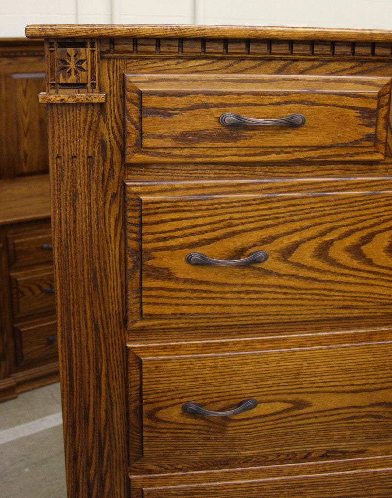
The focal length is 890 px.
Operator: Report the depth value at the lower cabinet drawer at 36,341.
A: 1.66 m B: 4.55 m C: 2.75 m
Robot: C
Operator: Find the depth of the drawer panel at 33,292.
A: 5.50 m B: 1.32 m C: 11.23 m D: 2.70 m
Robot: D
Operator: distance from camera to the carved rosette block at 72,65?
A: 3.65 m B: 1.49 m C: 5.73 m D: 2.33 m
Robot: B
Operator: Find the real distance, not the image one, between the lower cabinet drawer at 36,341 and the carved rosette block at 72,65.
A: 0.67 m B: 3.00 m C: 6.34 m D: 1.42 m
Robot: D
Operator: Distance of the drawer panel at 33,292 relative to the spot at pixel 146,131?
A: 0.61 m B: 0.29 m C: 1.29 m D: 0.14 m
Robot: C
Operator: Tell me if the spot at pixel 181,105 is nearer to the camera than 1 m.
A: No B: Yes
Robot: A
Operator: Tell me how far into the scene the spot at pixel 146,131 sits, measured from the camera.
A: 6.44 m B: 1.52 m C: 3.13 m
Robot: B
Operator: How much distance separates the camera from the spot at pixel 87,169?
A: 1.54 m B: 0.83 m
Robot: A
